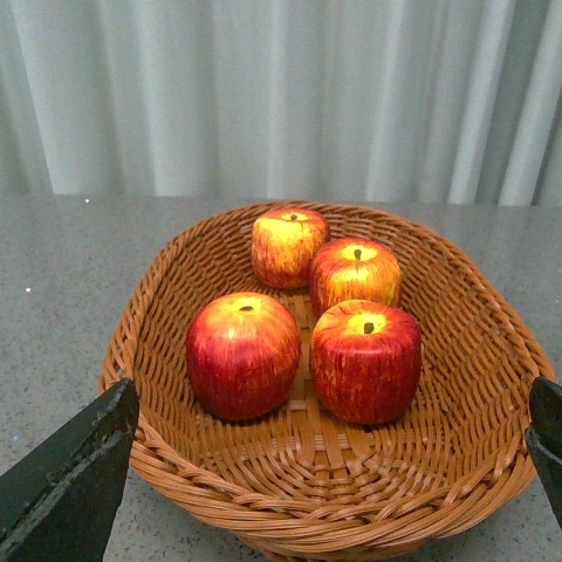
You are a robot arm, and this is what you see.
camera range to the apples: 0.248 m
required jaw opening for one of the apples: 0.062 m
